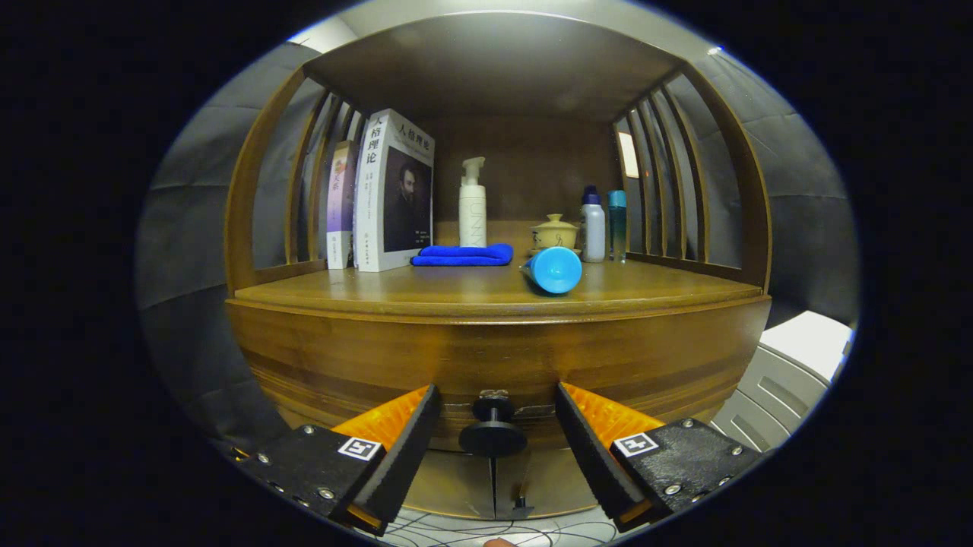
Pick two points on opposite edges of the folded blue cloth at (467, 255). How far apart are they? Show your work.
Real size: about 14.1 cm
Endpoints: (418, 255), (512, 255)
Size in pixels = 512 - 418 = 94 px
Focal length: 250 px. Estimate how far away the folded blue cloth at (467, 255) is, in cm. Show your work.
Distance from the camera = focal length * real size / size in pixels = 250 * 14.1 / 94 = 37.5 cm
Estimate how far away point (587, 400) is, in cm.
11.5
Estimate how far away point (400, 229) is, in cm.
34.3
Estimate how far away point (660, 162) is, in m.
0.29
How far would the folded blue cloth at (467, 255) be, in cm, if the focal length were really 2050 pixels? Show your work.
Distance from the camera = focal length * real size / size in pixels = 2050 * 14.1 / 94 = 307.5 cm
